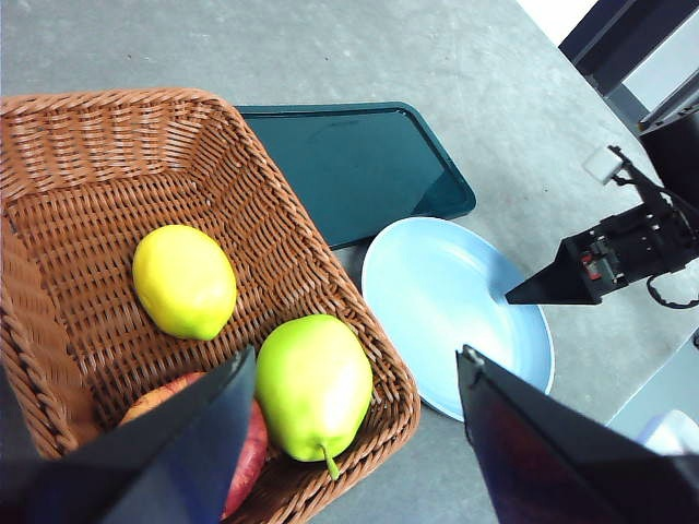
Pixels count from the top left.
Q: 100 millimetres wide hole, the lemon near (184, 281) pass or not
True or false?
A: true
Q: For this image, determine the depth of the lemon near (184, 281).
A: Maybe 28.9 centimetres.
